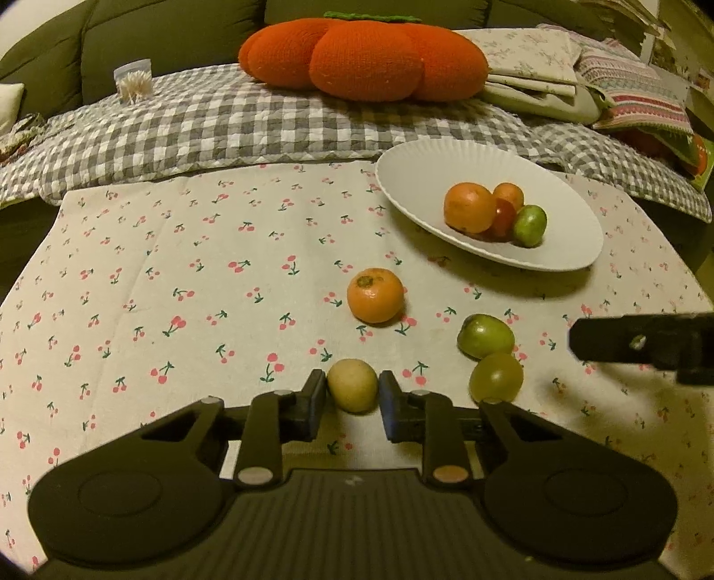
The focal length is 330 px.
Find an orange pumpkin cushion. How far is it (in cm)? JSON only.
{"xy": [364, 54], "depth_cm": 28.8}
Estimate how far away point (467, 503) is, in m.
0.050
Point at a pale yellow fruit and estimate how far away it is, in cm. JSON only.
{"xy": [353, 385], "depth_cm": 15.0}
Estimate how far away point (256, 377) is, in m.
0.179
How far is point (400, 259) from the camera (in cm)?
24.8
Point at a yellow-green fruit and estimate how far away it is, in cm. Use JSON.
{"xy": [496, 377], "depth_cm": 16.3}
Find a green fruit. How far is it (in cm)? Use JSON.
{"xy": [485, 336], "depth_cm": 18.1}
